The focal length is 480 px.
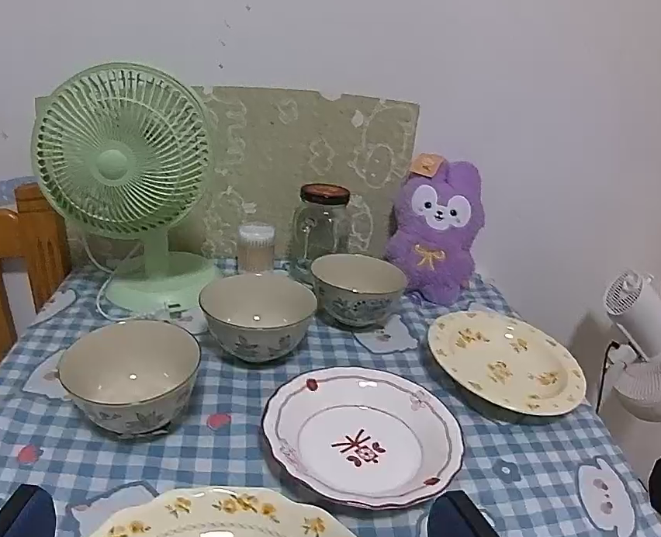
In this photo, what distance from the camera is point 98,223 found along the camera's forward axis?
0.523 metres

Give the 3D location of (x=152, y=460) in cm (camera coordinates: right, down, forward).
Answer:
(-14.9, 16.2, 36.0)

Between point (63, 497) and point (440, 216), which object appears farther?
point (440, 216)

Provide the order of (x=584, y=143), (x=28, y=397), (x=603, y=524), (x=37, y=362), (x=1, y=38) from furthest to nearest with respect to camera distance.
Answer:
(x=584, y=143) → (x=1, y=38) → (x=37, y=362) → (x=28, y=397) → (x=603, y=524)

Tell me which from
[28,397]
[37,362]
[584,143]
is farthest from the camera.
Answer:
[584,143]

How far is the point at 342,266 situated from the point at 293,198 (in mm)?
168

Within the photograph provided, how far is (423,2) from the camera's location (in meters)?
0.652

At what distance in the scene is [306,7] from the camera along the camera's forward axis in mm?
637

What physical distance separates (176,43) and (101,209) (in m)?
0.301

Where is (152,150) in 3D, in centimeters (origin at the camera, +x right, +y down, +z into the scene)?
(-18.2, -13.1, 47.3)

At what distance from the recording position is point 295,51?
0.663 meters

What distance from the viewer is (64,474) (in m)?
0.325

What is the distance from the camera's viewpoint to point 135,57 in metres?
0.622

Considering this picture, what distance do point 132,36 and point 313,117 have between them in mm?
300

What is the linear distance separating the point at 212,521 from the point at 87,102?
0.428 m

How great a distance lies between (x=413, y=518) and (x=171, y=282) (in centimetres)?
45.0

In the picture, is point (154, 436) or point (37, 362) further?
point (37, 362)

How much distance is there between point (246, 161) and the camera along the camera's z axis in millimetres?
719

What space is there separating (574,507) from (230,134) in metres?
0.656

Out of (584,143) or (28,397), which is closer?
(28,397)

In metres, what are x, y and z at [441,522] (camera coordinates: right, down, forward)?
(0.028, 0.058, 0.099)

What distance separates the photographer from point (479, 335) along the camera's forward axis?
603mm

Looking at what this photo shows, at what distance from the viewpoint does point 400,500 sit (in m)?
0.320
